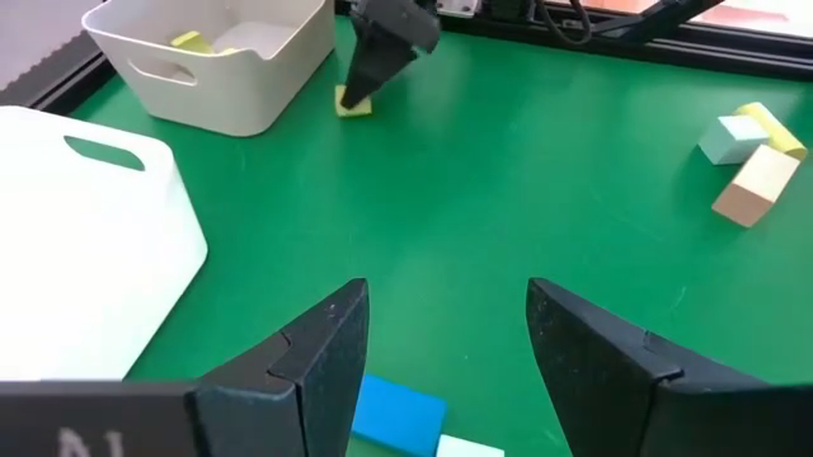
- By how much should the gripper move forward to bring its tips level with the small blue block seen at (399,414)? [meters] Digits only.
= 0.070
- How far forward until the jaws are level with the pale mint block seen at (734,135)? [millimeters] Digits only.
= 244
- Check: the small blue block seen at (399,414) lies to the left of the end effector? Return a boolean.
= True
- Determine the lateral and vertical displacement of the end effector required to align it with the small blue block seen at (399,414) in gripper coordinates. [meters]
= left 0.016 / down 0.105
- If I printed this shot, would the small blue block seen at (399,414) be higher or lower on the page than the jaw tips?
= Lower
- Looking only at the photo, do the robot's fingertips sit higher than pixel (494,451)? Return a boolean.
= True
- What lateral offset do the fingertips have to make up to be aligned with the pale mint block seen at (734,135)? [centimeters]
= right 25.5
